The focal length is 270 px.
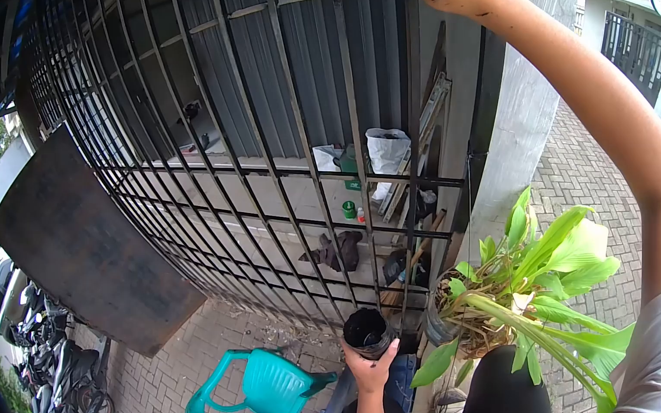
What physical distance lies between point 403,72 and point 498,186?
1.373 metres

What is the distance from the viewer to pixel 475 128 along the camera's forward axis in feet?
1.331

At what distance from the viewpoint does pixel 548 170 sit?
2.127 m

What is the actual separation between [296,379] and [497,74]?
1.626 m

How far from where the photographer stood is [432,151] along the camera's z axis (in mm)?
1929

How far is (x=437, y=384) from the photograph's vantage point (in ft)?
2.234

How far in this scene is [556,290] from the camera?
363mm

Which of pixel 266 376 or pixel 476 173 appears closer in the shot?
pixel 476 173

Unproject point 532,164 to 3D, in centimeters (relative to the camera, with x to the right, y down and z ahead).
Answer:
(47.8, -9.7, 49.6)

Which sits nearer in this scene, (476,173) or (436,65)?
(476,173)

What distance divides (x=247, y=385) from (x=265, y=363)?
8.33 inches

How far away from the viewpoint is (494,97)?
350 millimetres

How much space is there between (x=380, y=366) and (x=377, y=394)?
7.0cm

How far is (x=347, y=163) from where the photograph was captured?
217.5 cm

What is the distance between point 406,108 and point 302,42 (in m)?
0.938

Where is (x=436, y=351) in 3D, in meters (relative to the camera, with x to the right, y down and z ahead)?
(0.216, 0.313, 0.473)

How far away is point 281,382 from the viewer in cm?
129.2

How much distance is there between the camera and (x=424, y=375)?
44.2cm

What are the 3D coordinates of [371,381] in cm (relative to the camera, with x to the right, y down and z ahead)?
(7.0, 34.5, 43.8)

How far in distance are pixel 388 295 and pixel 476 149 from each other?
1179mm
